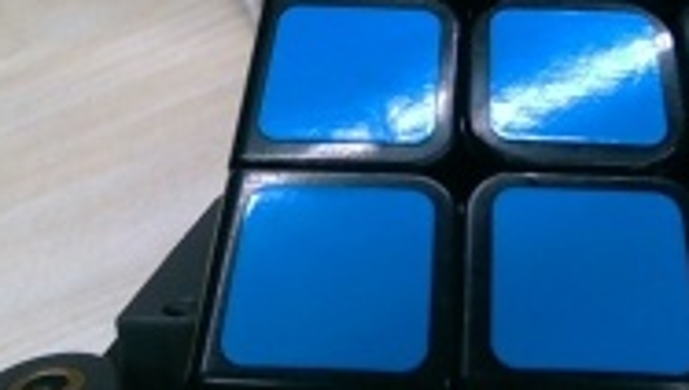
* **the puzzle cube located at (569, 196) range from camera:** 0.058 metres
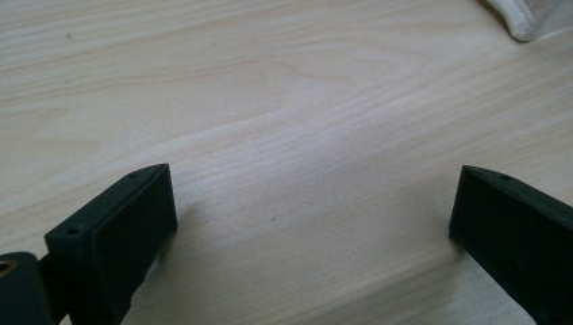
* **the bag located at (534, 16) range from camera:** 0.139 metres
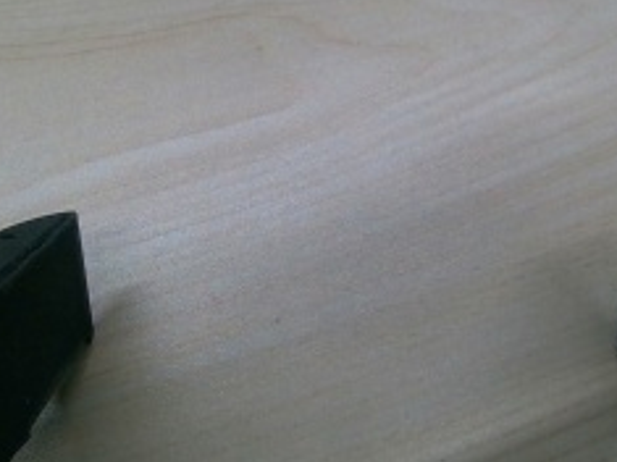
* **the spot at pixel (452, 337) range from camera:** 0.100 metres
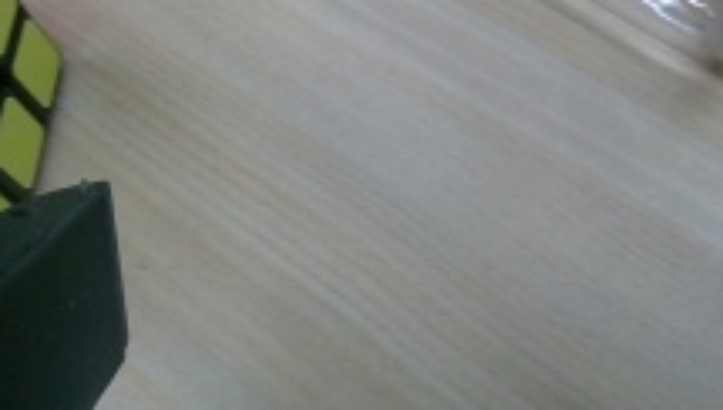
* **the spot at pixel (65, 78) range from camera:** 0.166 metres
